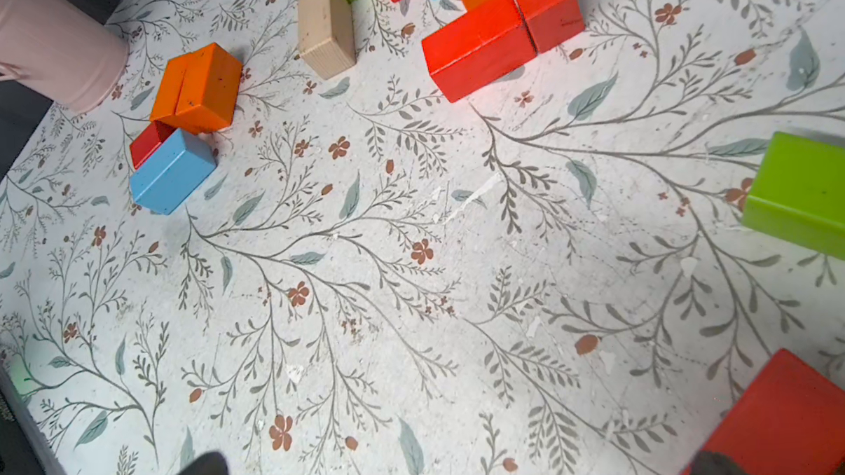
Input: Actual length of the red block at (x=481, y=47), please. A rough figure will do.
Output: 6 centimetres
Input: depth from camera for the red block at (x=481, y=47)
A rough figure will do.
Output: 27 centimetres
